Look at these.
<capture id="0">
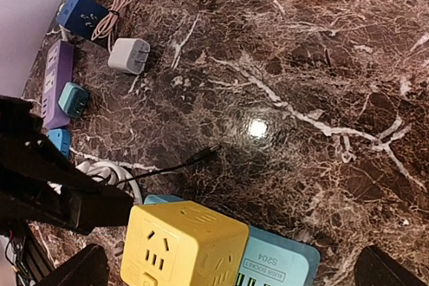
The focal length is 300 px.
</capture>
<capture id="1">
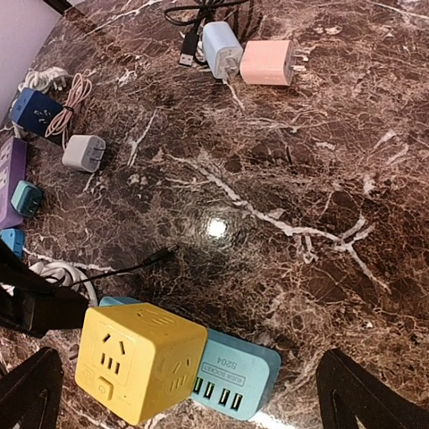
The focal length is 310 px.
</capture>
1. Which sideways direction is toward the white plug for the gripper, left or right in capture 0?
left
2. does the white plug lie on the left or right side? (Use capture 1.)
left
